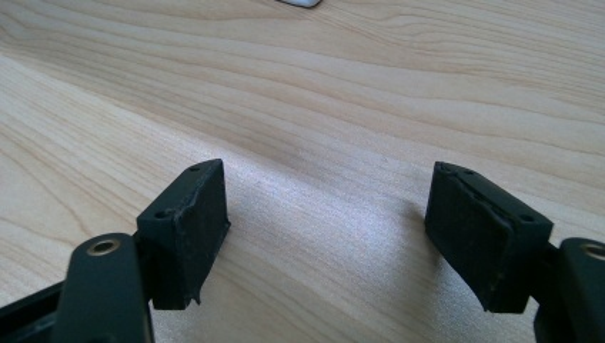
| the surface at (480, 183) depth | 8 cm. |
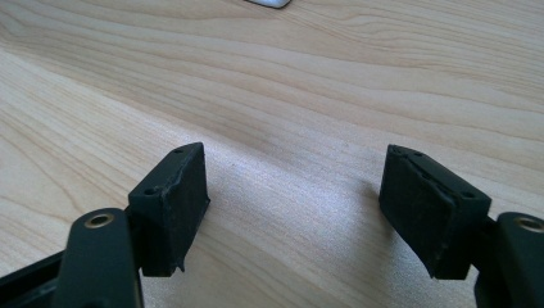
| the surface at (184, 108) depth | 13 cm. |
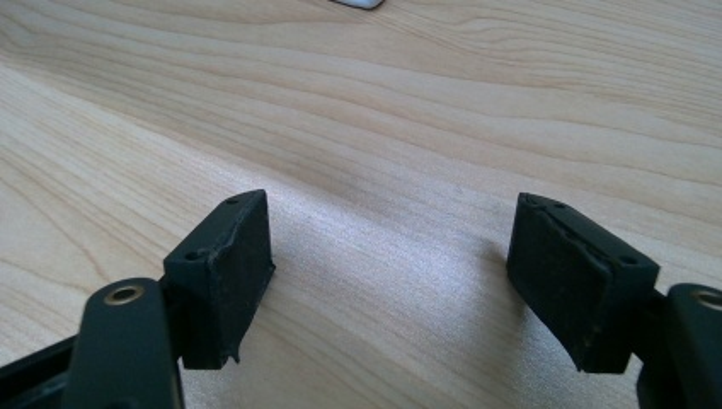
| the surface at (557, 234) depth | 7 cm. |
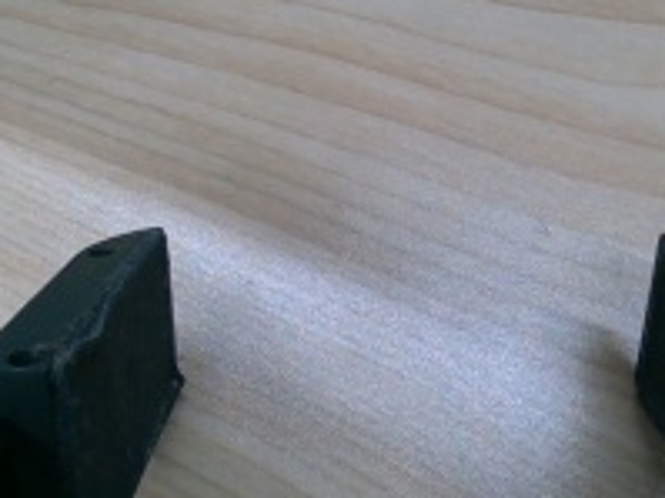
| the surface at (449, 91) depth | 13 cm. |
